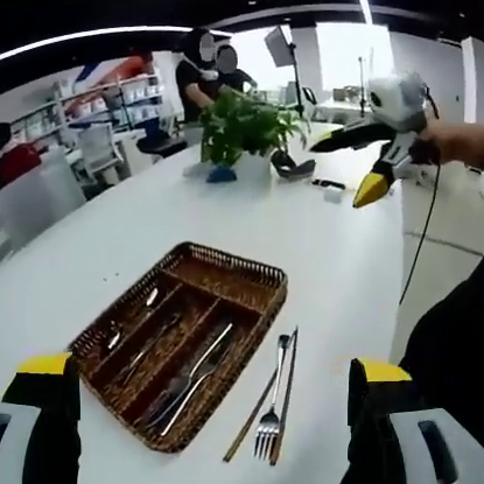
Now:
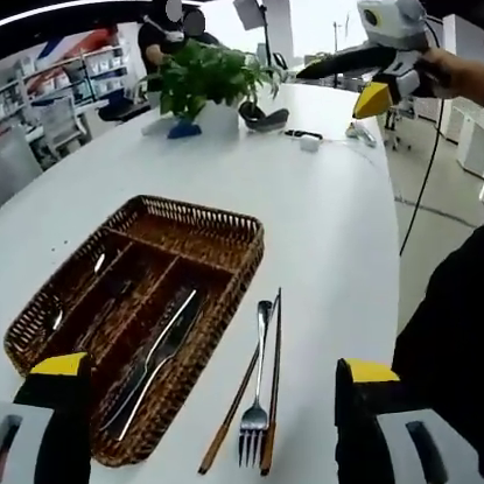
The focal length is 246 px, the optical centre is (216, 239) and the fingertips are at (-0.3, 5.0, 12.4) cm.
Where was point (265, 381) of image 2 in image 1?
[280, 393]
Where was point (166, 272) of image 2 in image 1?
[210, 310]
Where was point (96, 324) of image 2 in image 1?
[148, 346]
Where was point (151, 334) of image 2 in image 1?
[194, 356]
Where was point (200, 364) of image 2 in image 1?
[232, 379]
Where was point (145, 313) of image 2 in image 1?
[191, 340]
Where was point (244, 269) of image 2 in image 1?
[270, 311]
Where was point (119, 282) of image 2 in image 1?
[170, 315]
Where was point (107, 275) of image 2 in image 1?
[161, 309]
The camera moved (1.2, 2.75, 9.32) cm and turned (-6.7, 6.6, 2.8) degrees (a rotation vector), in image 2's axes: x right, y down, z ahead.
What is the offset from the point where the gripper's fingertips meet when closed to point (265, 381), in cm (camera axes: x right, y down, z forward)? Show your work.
In image 1: (280, 393)
Lens distortion: too large to triangulate
Depth ≈ 23.2 cm
Right of the camera ≈ 5.3 cm
Down from the camera ≈ 15.3 cm
Offset = (right, down, depth) - fingertips = (5.3, 15.3, 23.2) - (-0.3, 5.0, 12.4) = (5.6, 10.3, 10.8) cm
Between the fingers? no
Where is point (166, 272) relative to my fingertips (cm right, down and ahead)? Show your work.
In image 1: (210, 310)
Lens distortion: small
Without the rotation = (210, 310) rotated by (6.7, -6.6, -2.8) degrees = (185, 281)
Shift in x = 185 - 166 = 19 px
Pixels from centre = 185 - 216 = -31 px
Depth = (focal length · move right - pixels from centre · move ahead) / shift = (246 · 1.2 - (-31) · 9.32) / 19 = (295.2 - (-288.92)) / 19 = 584.12 / 19 = 30.7 cm
Right of the camera ≈ -6.4 cm
Down from the camera ≈ 4.1 cm
Offset = (right, down, depth) - fingertips = (-6.4, 4.1, 30.7) - (-0.3, 5.0, 12.4) = (-6.1, -0.9, 18.3) cm
Between the fingers? no
